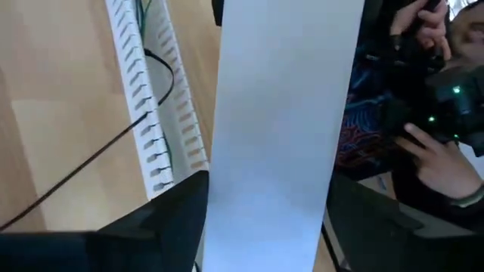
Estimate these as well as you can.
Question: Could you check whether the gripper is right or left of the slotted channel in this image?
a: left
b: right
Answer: b

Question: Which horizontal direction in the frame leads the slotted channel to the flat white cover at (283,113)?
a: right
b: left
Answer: a

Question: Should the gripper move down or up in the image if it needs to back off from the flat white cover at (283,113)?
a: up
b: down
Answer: b

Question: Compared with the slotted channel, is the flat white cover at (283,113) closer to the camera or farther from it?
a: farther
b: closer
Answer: b

